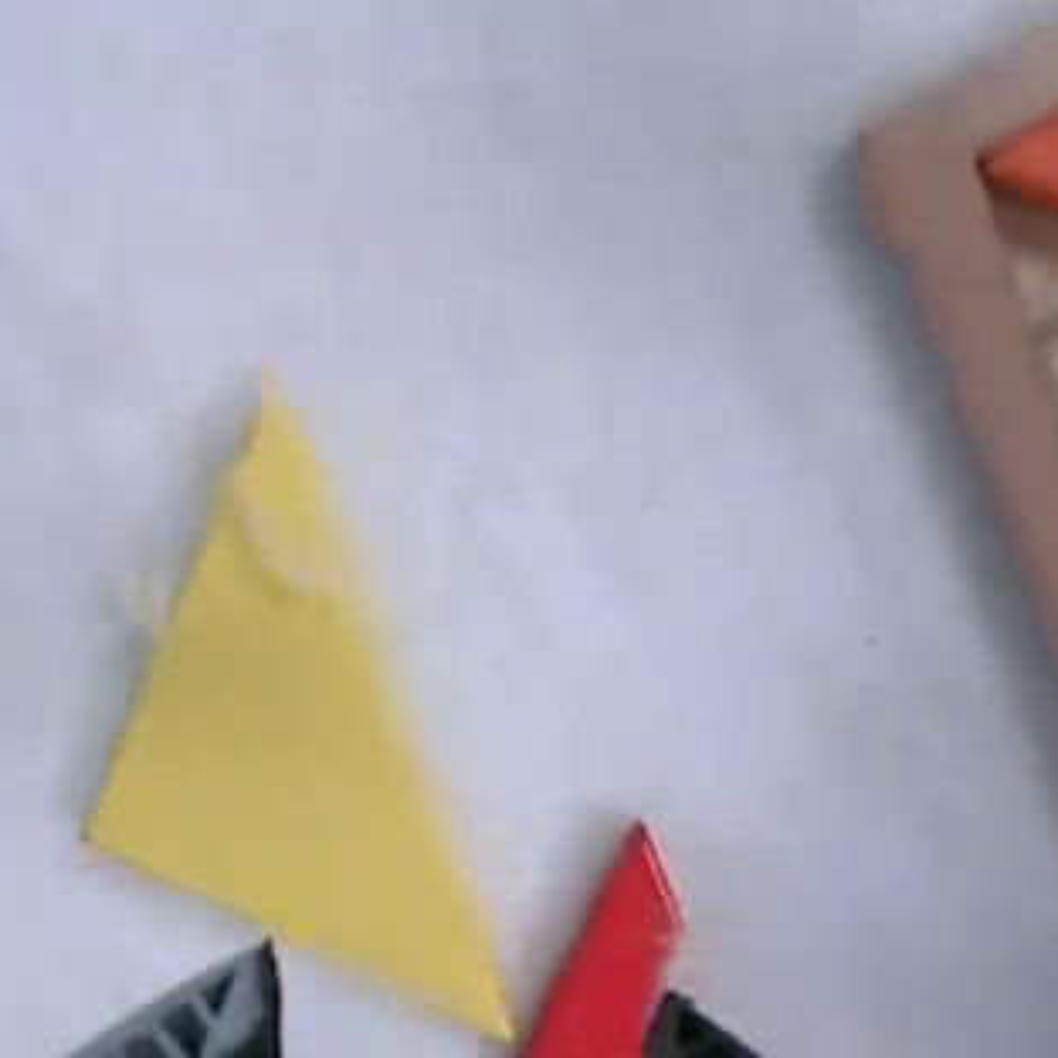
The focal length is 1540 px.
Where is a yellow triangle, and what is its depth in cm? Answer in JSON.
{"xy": [269, 785], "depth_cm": 21.3}
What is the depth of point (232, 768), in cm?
21.2
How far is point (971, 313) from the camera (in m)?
0.18
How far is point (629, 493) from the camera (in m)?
0.20
